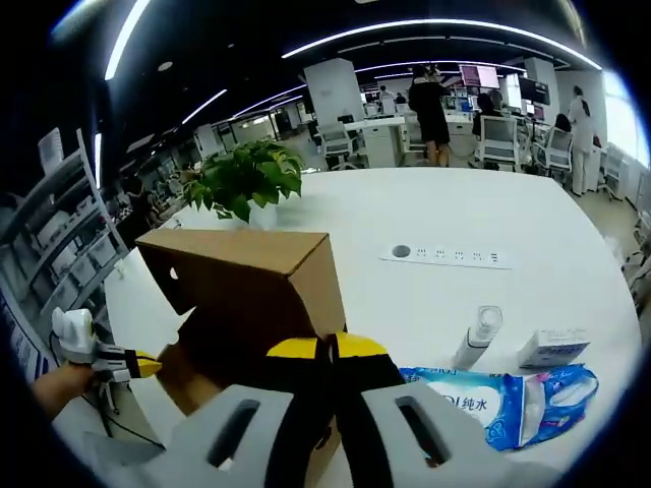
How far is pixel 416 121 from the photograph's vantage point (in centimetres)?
234.1

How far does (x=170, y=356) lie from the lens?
251 millimetres

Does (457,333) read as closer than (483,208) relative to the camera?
Yes

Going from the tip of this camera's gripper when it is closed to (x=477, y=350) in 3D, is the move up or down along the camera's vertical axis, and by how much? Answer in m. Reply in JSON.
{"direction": "down", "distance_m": 0.064}

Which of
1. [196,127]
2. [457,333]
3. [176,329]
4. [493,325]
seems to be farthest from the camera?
[196,127]

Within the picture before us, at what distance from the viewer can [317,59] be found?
3.884 m

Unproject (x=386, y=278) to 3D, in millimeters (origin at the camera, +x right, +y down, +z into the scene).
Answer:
(114, 72, 396)

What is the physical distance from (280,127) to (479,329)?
636.4 centimetres

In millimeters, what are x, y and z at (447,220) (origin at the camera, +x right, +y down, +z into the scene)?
(313, -53, 492)

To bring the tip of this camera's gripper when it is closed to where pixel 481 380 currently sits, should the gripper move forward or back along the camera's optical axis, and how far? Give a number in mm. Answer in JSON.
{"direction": "forward", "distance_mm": 32}

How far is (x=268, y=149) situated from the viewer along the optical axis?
1.865 ft

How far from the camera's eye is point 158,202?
4.250m

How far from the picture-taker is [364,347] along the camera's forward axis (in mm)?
93

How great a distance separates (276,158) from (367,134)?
8.450 feet

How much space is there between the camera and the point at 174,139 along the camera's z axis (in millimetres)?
4601

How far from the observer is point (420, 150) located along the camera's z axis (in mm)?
2559

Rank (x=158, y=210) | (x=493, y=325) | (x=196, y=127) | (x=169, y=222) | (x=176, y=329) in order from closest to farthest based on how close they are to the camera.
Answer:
(x=493, y=325)
(x=176, y=329)
(x=169, y=222)
(x=158, y=210)
(x=196, y=127)

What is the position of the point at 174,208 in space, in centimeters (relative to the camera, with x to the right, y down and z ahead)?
(-389.0, -80.6, 444.8)

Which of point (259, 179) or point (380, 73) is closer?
point (259, 179)

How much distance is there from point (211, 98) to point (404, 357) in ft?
20.129

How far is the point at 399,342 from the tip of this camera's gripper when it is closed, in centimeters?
20.4

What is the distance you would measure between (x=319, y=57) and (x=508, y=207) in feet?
18.147

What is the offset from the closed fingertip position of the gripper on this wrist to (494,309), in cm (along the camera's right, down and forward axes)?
(15.8, 1.4, 3.0)

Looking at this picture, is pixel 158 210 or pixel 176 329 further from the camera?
pixel 158 210

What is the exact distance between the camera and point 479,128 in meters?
1.649

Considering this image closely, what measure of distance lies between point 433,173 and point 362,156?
2619mm

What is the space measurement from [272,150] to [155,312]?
605mm
